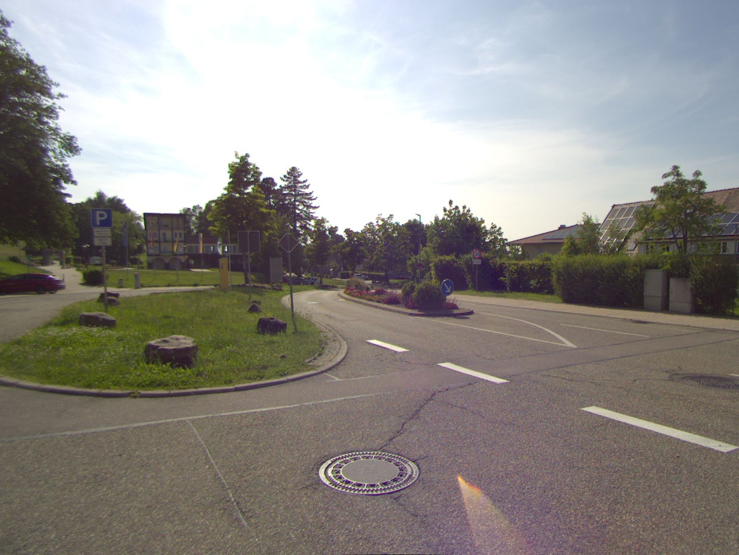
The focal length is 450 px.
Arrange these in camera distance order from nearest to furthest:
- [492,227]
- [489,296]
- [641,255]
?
[641,255], [489,296], [492,227]

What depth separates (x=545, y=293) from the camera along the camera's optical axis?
24746 mm

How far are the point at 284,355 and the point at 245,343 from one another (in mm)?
1311

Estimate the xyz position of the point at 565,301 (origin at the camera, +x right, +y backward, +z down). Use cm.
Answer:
(903, -2035, 104)

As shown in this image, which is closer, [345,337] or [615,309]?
[345,337]

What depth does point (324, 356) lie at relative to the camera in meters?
8.22

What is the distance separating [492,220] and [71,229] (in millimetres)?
38747

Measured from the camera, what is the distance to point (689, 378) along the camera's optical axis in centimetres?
640

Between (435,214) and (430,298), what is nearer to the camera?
(430,298)

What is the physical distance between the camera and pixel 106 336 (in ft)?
28.3

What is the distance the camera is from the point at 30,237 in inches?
1683

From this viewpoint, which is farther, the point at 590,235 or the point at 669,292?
the point at 590,235

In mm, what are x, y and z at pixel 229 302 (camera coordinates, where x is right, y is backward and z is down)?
(-5114, -17108, 876)

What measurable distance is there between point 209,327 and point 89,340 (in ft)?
7.58

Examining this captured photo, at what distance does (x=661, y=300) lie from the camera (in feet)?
55.5

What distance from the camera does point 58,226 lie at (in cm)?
4133

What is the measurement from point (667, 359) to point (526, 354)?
2417 millimetres

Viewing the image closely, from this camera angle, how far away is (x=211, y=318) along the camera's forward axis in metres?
11.5

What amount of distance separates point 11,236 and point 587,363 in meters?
49.9

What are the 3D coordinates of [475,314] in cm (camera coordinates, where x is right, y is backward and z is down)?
(374, -1567, 123)

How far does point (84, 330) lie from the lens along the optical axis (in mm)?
8796

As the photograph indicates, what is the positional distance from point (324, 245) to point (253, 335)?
50923 millimetres

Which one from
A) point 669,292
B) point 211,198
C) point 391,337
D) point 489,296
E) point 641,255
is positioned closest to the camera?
point 391,337
